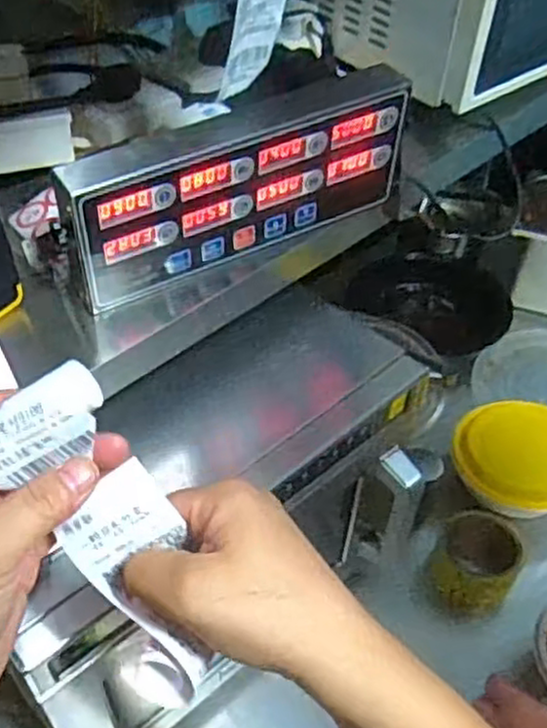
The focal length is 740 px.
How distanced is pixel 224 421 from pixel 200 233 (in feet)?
0.544

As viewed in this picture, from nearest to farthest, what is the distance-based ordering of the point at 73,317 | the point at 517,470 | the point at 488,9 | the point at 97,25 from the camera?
the point at 73,317, the point at 488,9, the point at 97,25, the point at 517,470

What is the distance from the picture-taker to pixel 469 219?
120.4cm

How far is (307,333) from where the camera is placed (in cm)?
70.2

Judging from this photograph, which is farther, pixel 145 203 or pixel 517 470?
pixel 517 470

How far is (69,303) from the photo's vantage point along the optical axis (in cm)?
62.7

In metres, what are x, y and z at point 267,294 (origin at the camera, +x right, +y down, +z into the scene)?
(-0.008, -0.060, 0.684)

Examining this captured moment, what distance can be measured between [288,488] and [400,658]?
29.8 centimetres

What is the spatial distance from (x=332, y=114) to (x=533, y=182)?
28.04 inches

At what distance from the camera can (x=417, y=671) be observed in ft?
1.022

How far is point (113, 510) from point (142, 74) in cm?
55.7

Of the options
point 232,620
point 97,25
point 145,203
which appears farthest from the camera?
point 97,25

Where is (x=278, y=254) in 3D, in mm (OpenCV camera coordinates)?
(1, -93, 669)

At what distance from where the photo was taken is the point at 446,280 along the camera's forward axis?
1.212m

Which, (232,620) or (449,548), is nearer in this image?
(232,620)

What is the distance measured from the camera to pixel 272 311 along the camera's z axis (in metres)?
0.697

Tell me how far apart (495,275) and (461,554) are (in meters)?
0.485

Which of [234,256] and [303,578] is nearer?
[303,578]

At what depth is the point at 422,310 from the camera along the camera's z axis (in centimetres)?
121.5

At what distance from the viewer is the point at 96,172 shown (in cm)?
55.0

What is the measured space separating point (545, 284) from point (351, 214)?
2.010 feet

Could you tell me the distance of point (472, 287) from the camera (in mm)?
1215

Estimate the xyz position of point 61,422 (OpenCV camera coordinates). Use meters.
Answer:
(-0.085, 0.023, 0.286)
